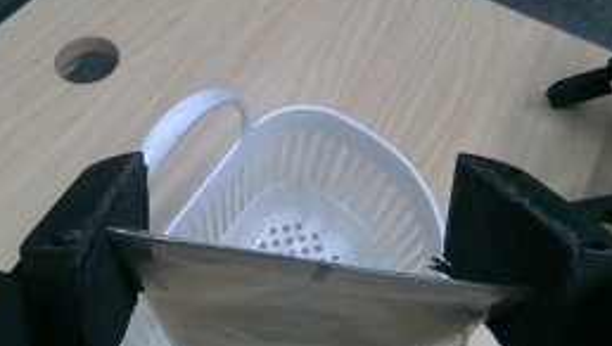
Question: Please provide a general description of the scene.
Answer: A white plastic basket with a looped handle rests on a light wooden table that has a round hole in it. In the foreground, two black gripper fingers are positioned on either side of a shiny, silvery-brown flat item, above the basket. Parts of other dark objects are visible at the right edge.

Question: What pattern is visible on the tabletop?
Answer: Light wood grain

Question: In the actual world, the perforated basket near (345, 190) is how far from the worktop near (321, 1)?
Answer: approximately 0.216 m

Question: If I'm looking through this camera, how far away is the worktop near (321, 1)?
Answer: approximately 0.444 m

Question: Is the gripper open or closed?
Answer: Partly open, holding a flat item

Question: What depth would a depth sensor at the camera report for the perforated basket near (345, 190)?
Answer: approximately 0.298 m

